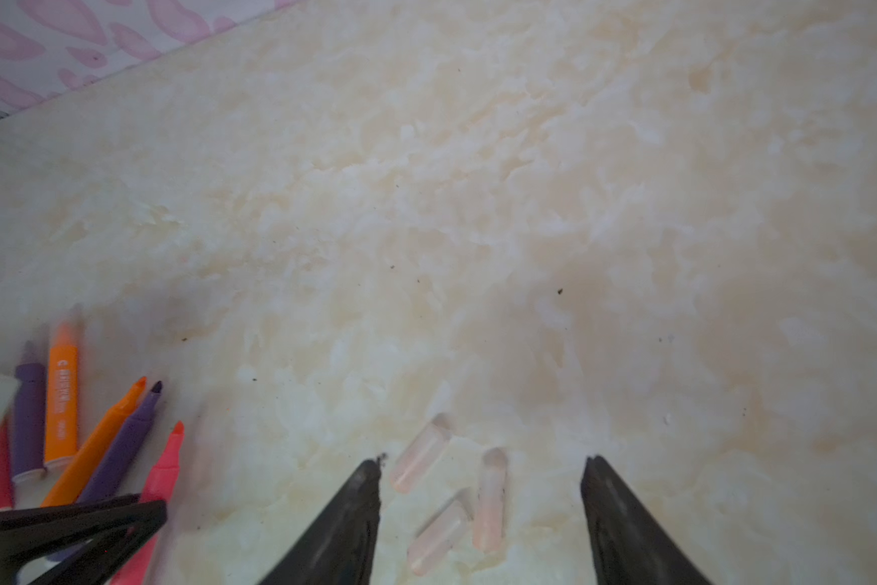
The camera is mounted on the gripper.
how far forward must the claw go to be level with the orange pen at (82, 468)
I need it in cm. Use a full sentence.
The gripper's remaining advance to be level with the orange pen at (82, 468) is 10.7 cm.

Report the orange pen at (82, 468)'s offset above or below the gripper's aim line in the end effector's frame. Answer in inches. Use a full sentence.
The gripper's vertical error to the orange pen at (82, 468), expressed in its own frame, is 5.5 in down.

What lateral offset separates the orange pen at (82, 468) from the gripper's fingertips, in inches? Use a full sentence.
With respect to the gripper tips, the lateral displacement of the orange pen at (82, 468) is 11.6 in left.

